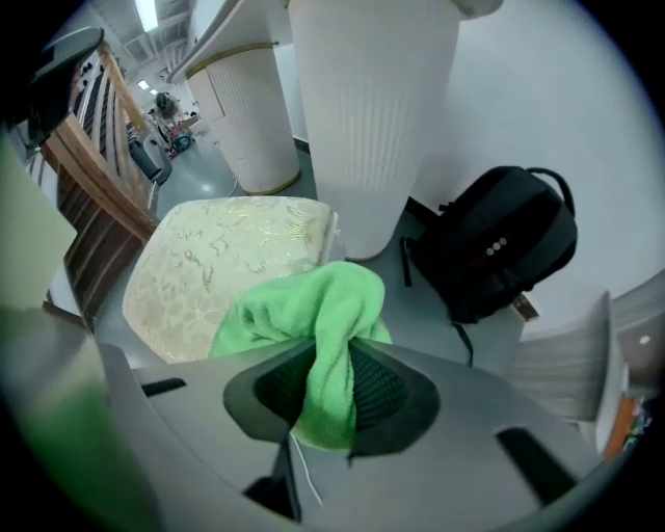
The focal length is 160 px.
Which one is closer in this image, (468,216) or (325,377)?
(325,377)

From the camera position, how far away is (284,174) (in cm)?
78.5

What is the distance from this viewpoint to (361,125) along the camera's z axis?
208 mm

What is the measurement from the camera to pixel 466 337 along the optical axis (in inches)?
17.81

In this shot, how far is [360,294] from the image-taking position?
110mm

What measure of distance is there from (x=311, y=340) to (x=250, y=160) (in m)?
0.86

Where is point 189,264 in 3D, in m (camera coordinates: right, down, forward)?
(-0.176, 0.002, 0.151)

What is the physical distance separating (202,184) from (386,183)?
1488 millimetres

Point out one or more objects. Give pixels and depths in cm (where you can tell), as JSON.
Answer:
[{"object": "white ribbed pillar", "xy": [369, 115]}, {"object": "black backpack", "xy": [500, 244]}, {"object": "green cloth", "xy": [311, 313], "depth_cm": 10.6}]

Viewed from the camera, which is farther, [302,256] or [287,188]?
[287,188]

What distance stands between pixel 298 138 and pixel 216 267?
4.071ft

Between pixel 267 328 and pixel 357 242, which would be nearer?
pixel 267 328

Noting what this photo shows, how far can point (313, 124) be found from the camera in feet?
0.81

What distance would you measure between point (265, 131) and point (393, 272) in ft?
2.73

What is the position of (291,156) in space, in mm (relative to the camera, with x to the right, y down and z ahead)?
(-239, -596, 764)

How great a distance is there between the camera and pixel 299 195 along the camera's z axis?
0.81 m

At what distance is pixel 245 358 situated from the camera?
0.07m

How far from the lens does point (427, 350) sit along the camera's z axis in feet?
1.50
